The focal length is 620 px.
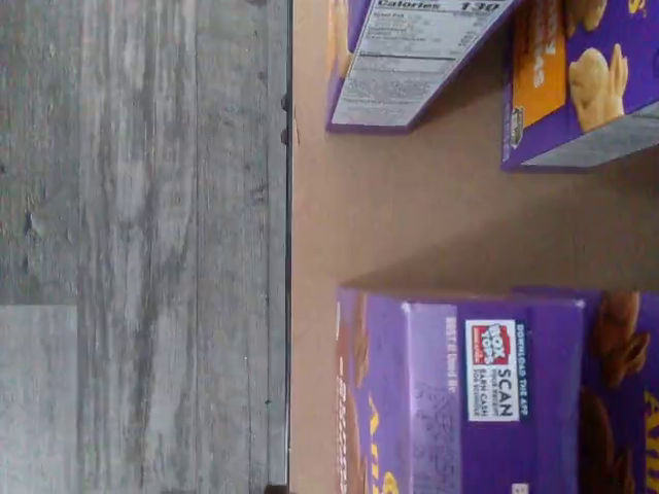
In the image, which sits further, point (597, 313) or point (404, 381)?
point (597, 313)

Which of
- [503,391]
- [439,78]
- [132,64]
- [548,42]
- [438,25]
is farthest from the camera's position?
[132,64]

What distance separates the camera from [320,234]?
0.355 m

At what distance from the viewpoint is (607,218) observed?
0.368m

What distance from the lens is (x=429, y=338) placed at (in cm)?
15.4

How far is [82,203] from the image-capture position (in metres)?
0.409

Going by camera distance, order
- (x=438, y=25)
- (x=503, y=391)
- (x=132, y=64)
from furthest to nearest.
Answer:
1. (x=132, y=64)
2. (x=438, y=25)
3. (x=503, y=391)

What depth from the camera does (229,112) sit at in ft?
1.379

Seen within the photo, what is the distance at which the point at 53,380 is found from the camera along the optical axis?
1.327 ft

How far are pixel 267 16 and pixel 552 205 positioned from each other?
0.743ft

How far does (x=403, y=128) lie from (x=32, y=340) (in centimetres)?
27.1

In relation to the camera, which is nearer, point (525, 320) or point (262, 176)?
point (525, 320)

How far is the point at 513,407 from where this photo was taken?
153 mm

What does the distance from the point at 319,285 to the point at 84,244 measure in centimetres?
16.6

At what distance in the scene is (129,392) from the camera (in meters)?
0.409

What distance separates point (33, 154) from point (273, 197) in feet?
0.515

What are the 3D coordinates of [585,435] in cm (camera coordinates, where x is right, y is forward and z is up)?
(10.4, 26.4, -7.5)

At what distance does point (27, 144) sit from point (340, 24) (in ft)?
0.844

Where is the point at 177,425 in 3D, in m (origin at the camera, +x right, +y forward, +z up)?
(-0.106, 0.411, -0.110)

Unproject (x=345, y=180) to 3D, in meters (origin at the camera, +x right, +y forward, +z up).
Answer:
(0.004, 0.357, 0.045)

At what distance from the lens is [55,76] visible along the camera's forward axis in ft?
1.344

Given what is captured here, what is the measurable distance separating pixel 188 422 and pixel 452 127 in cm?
25.3

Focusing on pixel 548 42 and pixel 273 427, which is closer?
pixel 548 42
